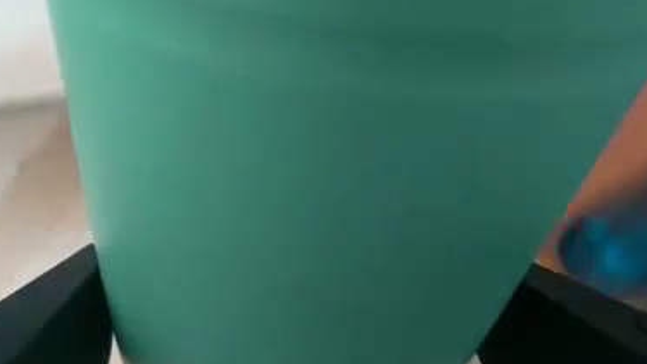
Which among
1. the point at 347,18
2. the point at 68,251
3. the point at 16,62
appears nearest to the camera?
the point at 347,18

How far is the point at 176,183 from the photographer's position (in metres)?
0.061

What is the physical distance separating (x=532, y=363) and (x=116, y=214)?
64 mm

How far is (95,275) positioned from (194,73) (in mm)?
48

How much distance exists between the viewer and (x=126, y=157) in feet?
0.205

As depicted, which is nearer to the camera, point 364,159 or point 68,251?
point 364,159

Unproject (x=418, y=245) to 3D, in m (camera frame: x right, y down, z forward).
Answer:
(0.010, 0.007, 0.064)

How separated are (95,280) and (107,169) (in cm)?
2.7

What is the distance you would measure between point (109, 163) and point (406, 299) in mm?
40

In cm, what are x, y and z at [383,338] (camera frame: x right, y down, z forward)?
(0.7, 2.0, 7.4)

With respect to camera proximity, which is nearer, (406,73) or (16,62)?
(406,73)

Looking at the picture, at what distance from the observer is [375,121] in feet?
0.176

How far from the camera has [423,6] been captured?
0.157 feet

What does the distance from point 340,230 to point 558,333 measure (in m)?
0.040

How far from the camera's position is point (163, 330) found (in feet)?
0.255

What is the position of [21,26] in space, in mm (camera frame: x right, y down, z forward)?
(-134, -69, 230)

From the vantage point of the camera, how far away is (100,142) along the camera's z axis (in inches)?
2.54

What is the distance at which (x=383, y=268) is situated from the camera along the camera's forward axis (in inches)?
2.58

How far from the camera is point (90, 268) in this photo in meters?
0.087

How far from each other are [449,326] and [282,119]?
0.041 metres

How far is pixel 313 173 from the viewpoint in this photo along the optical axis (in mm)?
57

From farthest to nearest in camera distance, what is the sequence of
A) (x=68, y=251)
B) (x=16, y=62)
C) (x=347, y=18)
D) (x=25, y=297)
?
(x=68, y=251)
(x=16, y=62)
(x=25, y=297)
(x=347, y=18)
